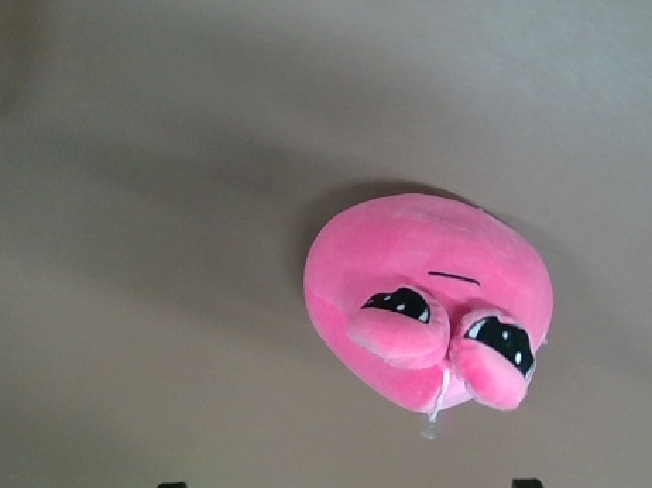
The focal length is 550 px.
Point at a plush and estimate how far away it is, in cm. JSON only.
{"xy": [429, 296], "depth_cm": 33.1}
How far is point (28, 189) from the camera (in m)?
0.489
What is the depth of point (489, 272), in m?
0.354
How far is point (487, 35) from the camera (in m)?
0.401
